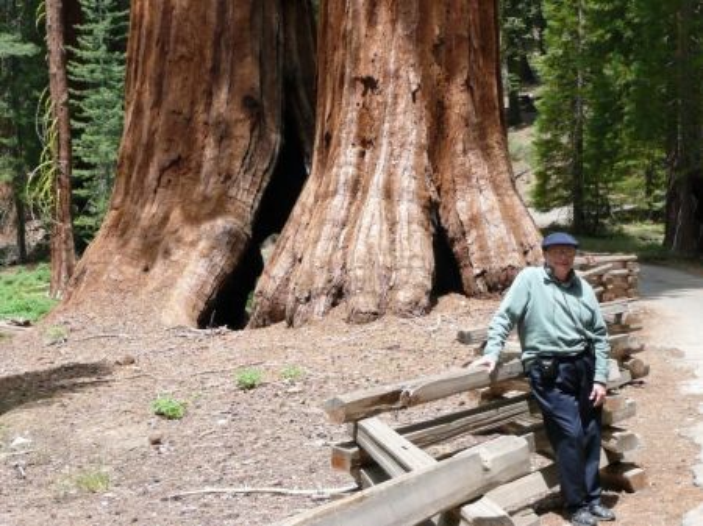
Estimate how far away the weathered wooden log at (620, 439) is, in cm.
617.2
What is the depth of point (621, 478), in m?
6.277
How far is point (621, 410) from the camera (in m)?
6.156
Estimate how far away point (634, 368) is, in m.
9.156
